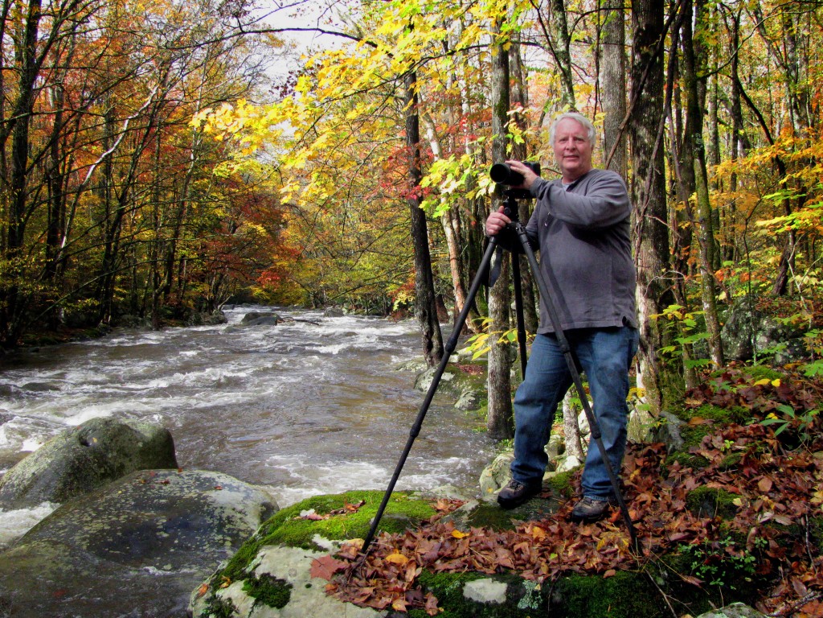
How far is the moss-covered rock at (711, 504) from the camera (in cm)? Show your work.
Endpoints: (686, 503), (737, 506)
Real size ≈ 25.7 cm
Apparent size = √((737 − 686)² + (506 − 503)²) = 51 px
Focal length ≈ 540 px
Distance from the camera = focal length × real size / apparent size = 540 × 25.7 / 51 = 272.1 cm
